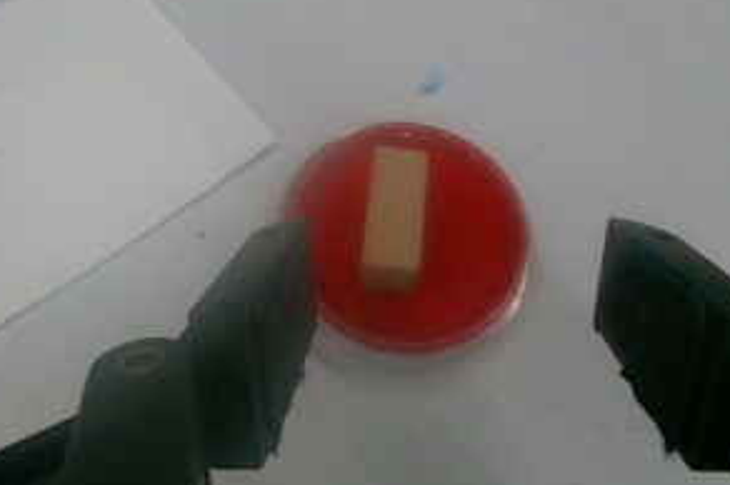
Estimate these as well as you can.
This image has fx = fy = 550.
**Question:** Is the small tan wooden block at column 396, row 216 too wide to be grasped by fingers that can open only to 3.6 cm? (Y/N)
**Answer:** N

**Question:** Given the location of the small tan wooden block at column 396, row 216, what camera-frame translation (left/right, up/down, forward/back) would bring the red dish at column 473, row 258 to it?
**Answer:** 2.3 cm to the left, 1.2 cm up, 2.5 cm back

